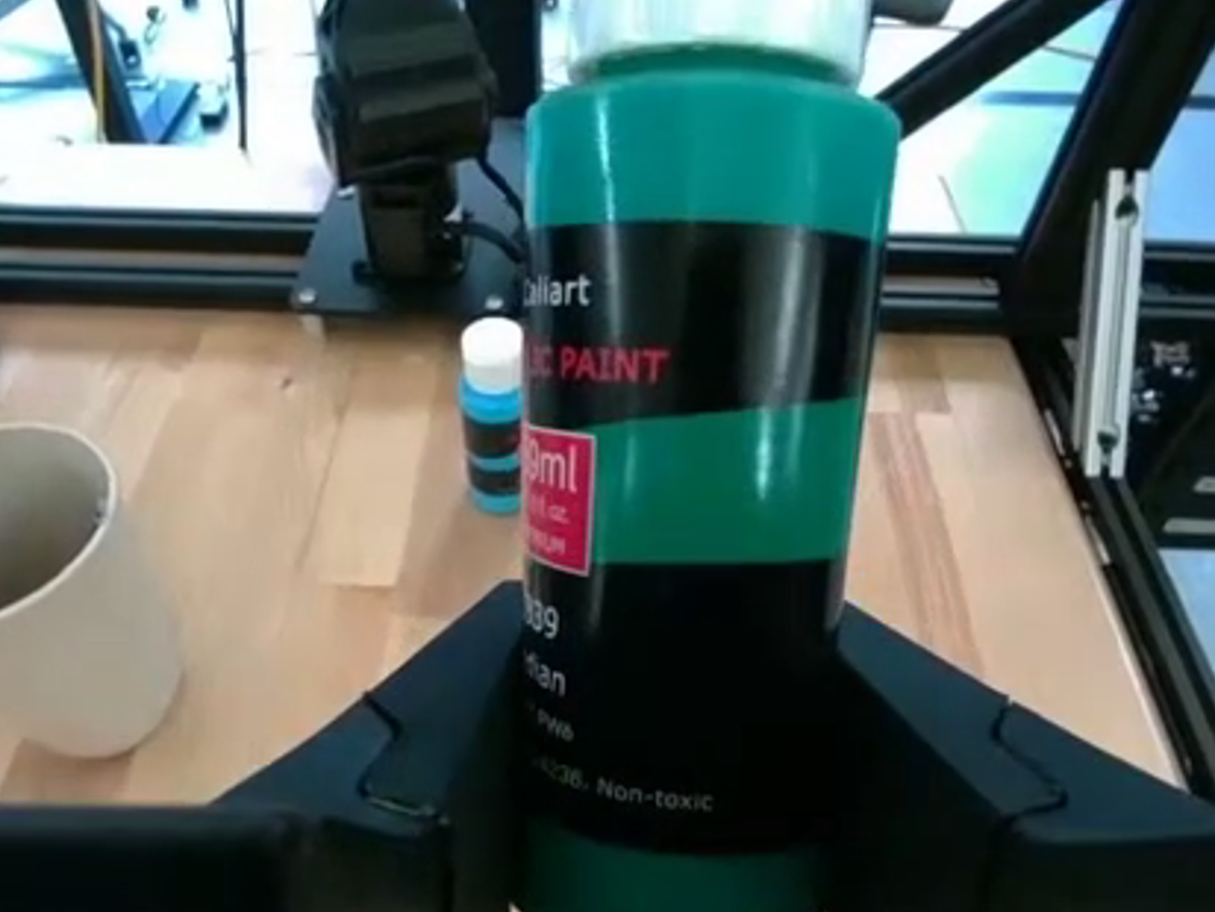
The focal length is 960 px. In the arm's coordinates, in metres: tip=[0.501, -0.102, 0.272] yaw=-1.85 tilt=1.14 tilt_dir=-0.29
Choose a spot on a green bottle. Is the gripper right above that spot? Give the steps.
Green bottle: at (695, 478)
Going straight down, the gripper lands at: (649, 622)
Offset right in the picture ≈ -0.001 m
Offset up in the picture ≈ -0.012 m, after correcting for the viewing angle (in raw pixels, the point is above the landing spot)
Picture right, in the arm's axes = (cos(yaw), sin(yaw)) = (cos(-1.85), sin(-1.85)) = (-0.276, -0.961)
Picture up, in the arm's axes = (-sin(yaw), cos(yaw)) = (0.961, -0.276)
Move = offset right × picture right + offset up × picture up = -0.001 × (-0.276, -0.961) + (-0.012) × (0.961, -0.276) = (-0.011, 0.004) m
New position = tip + move = (0.501, -0.102) + (-0.011, 0.004) = (0.490, -0.098) m
Length of the move = √((-0.011)² + 0.004²) = 0.012 m
Lined up (within 0.02 m)? 0.012 < 0.02, so yes
